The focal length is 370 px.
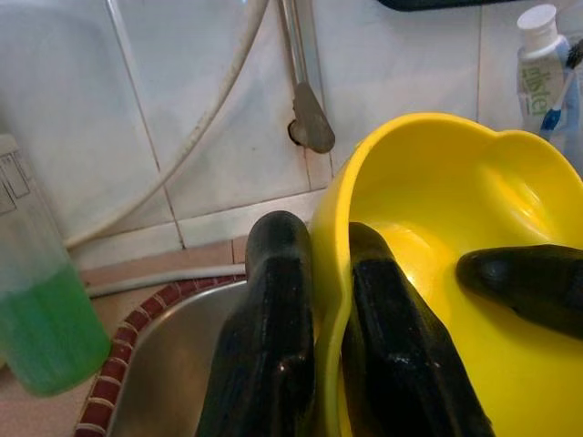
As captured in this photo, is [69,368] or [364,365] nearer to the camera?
[364,365]

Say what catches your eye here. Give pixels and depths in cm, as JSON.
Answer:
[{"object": "bowl", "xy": [437, 247], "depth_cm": 16.4}]

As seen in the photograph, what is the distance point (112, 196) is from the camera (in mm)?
388

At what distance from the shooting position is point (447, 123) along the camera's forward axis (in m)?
0.126

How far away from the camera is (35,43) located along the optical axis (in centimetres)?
33.3

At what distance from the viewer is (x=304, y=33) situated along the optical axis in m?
0.371

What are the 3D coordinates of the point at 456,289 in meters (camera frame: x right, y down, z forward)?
(0.070, 0.032, 0.157)

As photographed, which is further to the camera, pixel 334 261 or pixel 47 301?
pixel 47 301

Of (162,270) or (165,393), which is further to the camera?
(162,270)

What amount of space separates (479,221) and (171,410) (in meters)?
0.297

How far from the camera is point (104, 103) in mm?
360

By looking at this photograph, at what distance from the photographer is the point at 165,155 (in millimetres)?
386

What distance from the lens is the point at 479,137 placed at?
0.452 feet

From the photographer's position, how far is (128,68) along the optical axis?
1.161ft

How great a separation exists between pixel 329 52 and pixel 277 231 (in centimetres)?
35.2

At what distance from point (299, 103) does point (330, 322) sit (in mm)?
287

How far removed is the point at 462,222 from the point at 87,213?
1.221ft

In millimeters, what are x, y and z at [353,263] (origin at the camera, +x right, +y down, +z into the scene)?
(12, 9, 73)
